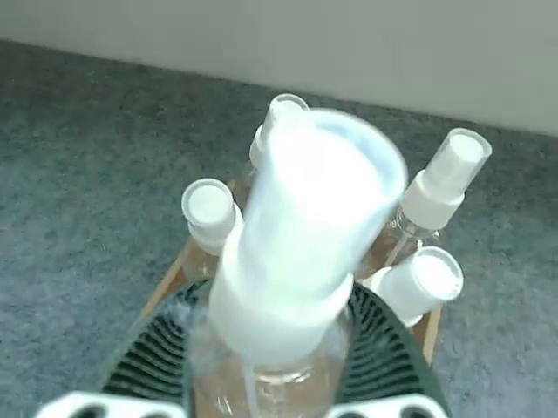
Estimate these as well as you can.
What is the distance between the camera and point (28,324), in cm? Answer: 25.1 cm
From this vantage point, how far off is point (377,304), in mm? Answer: 103 mm
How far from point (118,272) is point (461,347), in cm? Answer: 23.5 cm
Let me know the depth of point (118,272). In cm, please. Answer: 27.4 cm
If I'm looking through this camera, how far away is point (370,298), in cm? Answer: 10.5 cm
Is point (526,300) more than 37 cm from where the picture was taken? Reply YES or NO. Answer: NO
